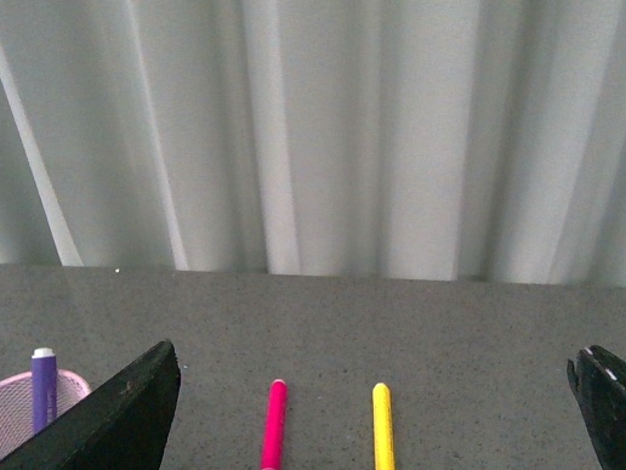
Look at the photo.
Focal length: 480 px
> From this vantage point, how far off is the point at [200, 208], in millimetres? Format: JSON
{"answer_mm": 636}
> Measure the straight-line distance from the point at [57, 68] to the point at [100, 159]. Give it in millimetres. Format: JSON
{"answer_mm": 118}
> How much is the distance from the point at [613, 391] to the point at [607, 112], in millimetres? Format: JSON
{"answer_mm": 536}
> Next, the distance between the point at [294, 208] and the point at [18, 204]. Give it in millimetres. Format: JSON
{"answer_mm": 394}
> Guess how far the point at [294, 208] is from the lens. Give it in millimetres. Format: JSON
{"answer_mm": 606}
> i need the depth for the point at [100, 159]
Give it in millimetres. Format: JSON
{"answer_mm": 632}
